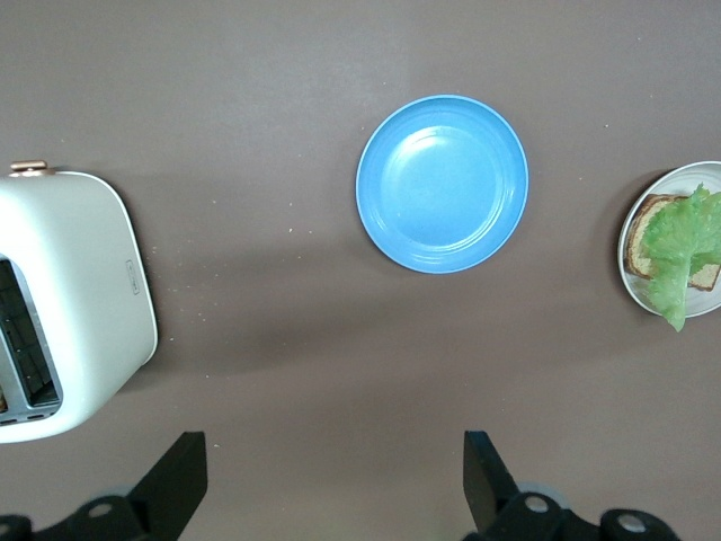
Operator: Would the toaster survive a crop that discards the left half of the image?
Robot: no
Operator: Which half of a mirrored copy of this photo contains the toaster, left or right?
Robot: right
